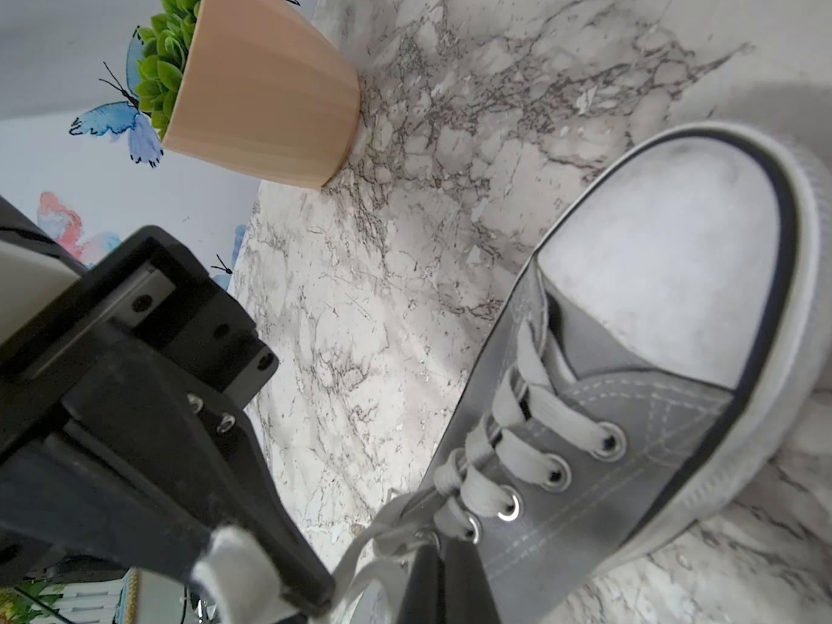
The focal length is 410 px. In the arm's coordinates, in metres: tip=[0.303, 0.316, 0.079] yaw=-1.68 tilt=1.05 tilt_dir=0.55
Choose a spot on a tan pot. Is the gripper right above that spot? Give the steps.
Tan pot: pixel (264, 117)
Where the gripper would land: (512, 555)
Error right in the picture ≈ -0.185 m
Error up in the picture ≈ 0.249 m
Picture right, in the arm's axes = (cos(yaw), sin(yaw)) = (cos(-1.68), sin(-1.68)) = (-0.109, -0.994)
Picture up, in the arm's axes = (-sin(yaw), cos(yaw)) = (0.994, -0.109)
Move = error right · picture right + error up · picture up = -0.185 · (-0.109, -0.994) + 0.249 · (0.994, -0.109) = (0.268, 0.157) m
Goal = tip + move = (0.303, 0.316) + (0.268, 0.157) = (0.571, 0.473) m
Distance to move = √(0.268² + 0.157²) = 0.311 m
Lined up (within 0.02 m)? 0.311 ≥ 0.02, so no
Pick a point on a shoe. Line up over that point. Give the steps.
Shoe: pixel (644, 375)
Where the gripper would land: (512, 555)
Error right in the picture ≈ 0.041 m
Error up in the picture ≈ 0.043 m
Picture right, in the arm's axes = (cos(yaw), sin(yaw)) = (cos(-1.68), sin(-1.68)) = (-0.109, -0.994)
Picture up, in the arm's axes = (-sin(yaw), cos(yaw)) = (0.994, -0.109)
Move = error right · picture right + error up · picture up = 0.041 · (-0.109, -0.994) + 0.043 · (0.994, -0.109) = (0.038, -0.045) m
Goal = tip + move = (0.303, 0.316) + (0.038, -0.045) = (0.341, 0.271) m
Distance to move = √(0.038² + (-0.045)²) = 0.059 m
Lined up to begin with (within 0.02 m)? 0.059 ≥ 0.02, so no
